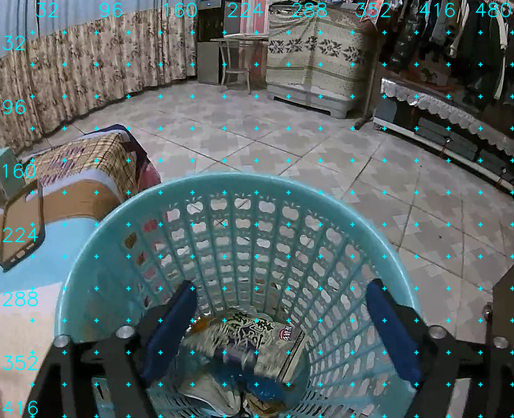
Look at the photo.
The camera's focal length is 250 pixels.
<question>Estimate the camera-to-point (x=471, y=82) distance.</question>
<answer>0.95 metres</answer>
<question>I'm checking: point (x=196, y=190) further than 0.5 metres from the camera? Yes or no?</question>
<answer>No</answer>
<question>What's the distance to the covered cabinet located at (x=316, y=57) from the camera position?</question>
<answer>1.58 metres</answer>
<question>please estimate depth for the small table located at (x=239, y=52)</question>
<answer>2.29 metres</answer>
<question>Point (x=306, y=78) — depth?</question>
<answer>1.72 metres</answer>
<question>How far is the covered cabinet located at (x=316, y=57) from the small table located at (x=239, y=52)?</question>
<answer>1.09 metres</answer>
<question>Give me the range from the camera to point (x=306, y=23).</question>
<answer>1.44 metres</answer>
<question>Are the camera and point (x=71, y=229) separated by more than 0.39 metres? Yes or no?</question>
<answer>No</answer>
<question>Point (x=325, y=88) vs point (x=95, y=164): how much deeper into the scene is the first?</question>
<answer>1.40 metres</answer>
